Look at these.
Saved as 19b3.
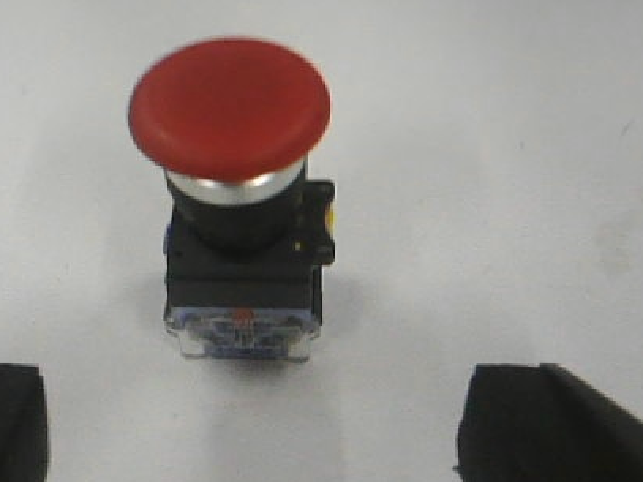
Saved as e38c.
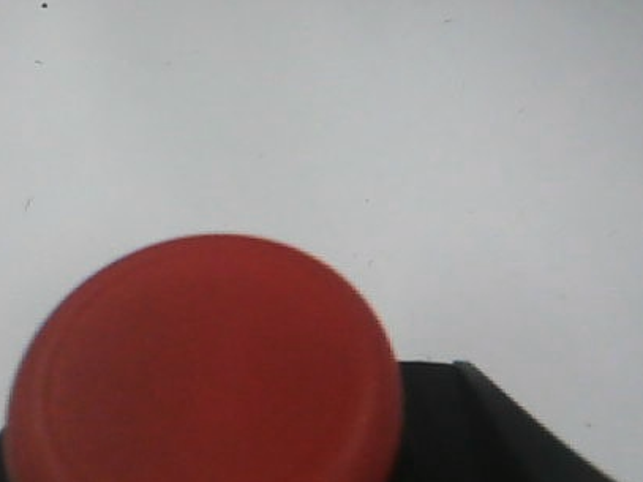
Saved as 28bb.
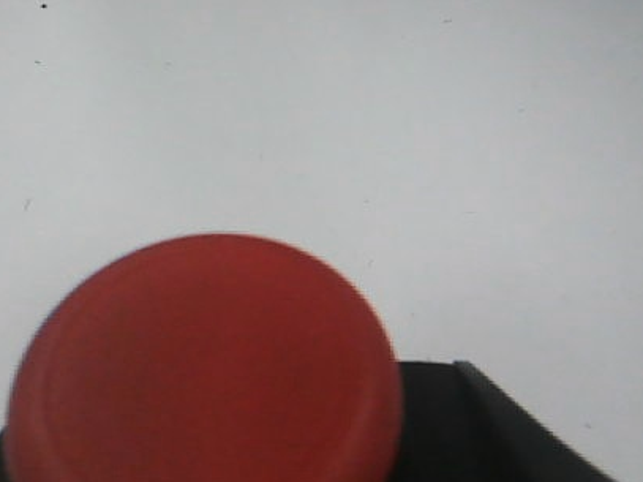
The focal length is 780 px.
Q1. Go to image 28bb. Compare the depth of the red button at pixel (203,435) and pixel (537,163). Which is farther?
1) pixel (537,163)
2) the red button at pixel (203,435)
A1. 1

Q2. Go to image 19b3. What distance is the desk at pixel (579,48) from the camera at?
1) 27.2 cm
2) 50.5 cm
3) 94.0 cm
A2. 1

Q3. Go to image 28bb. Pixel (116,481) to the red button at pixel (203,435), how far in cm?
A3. 0.9 cm.

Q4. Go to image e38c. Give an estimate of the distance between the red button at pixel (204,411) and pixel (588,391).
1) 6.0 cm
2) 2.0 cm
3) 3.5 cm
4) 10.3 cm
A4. 4

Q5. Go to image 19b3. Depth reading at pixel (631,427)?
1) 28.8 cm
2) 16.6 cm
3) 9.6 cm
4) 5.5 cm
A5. 3

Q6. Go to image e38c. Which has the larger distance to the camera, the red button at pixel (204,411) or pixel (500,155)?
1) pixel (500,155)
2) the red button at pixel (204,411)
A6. 1

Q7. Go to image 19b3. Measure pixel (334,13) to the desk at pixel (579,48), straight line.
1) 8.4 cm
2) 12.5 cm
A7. 1

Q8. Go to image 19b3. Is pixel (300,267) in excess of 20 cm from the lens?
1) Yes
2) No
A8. 2

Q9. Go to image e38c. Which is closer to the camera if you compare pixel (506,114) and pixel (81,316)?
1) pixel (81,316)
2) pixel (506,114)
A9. 1

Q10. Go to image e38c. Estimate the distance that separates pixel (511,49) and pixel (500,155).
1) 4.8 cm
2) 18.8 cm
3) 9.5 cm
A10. 1

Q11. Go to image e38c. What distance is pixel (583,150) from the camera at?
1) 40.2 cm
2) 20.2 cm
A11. 2

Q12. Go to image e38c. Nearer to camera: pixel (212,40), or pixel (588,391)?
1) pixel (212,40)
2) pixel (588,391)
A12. 2

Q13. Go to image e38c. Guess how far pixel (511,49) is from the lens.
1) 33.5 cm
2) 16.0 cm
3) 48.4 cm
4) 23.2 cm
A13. 4

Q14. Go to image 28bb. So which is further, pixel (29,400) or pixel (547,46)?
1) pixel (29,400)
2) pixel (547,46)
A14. 2

